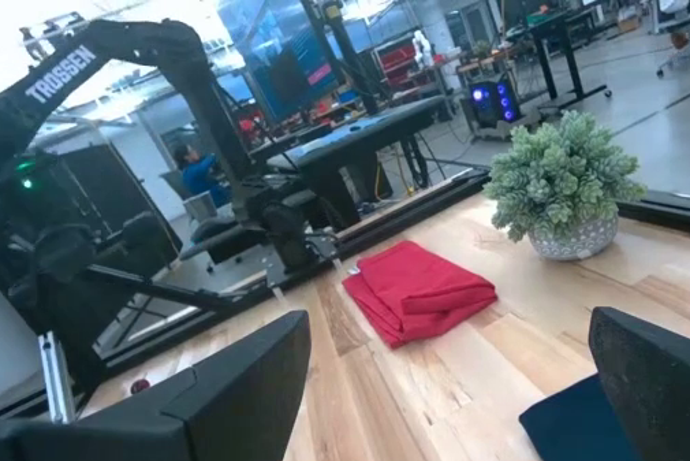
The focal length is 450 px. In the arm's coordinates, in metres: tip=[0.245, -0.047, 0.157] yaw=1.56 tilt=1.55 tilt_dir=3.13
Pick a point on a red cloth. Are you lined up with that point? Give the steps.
Red cloth: pixel (421, 308)
Where the gripper would land, going straight down: below the image
Error right in the image ≈ -0.053 m
Error up in the image ≈ 0.310 m
Image right, in the arm's axes = (cos(yaw), sin(yaw)) = (cos(1.56), sin(1.56)) = (0.011, 1.000)
Image up, in the arm's axes = (-sin(yaw), cos(yaw)) = (-1.000, 0.011)
Move = error right × image right + error up × image up = -0.053 × (0.011, 1.000) + 0.310 × (-1.000, 0.011) = (-0.311, -0.050) m
Goal = tip + move = (0.245, -0.047) + (-0.311, -0.050) = (-0.066, -0.097) m
Distance to move = √((-0.311)² + (-0.050)²) = 0.315 m
Lined up (within 0.02 m)? 0.315 ≥ 0.02, so no
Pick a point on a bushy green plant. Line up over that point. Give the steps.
Bushy green plant: pixel (558, 186)
Where the gripper would land, going straight down: below the image
Error right in the image ≈ 0.105 m
Error up in the image ≈ 0.298 m
Image right, in the arm's axes = (cos(yaw), sin(yaw)) = (cos(1.56), sin(1.56)) = (0.011, 1.000)
Image up, in the arm's axes = (-sin(yaw), cos(yaw)) = (-1.000, 0.011)
Move = error right × image right + error up × image up = 0.105 × (0.011, 1.000) + 0.298 × (-1.000, 0.011) = (-0.297, 0.108) m
Goal = tip + move = (0.245, -0.047) + (-0.297, 0.108) = (-0.052, 0.061) m
Distance to move = √((-0.297)² + 0.108²) = 0.316 m
Lined up before moving (within 0.02 m)? 0.316 ≥ 0.02, so no
